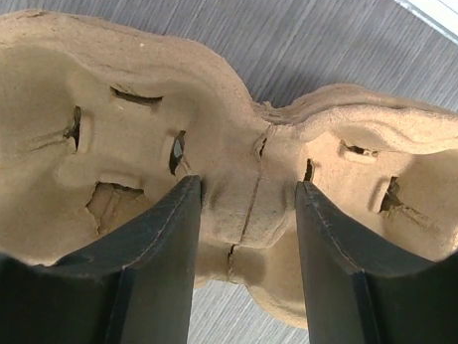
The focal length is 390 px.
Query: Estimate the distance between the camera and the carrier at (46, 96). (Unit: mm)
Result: 151
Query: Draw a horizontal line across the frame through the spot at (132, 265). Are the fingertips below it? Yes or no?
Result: no
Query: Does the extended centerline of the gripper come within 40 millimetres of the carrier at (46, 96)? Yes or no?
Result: no
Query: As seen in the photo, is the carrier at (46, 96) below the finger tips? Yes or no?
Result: no
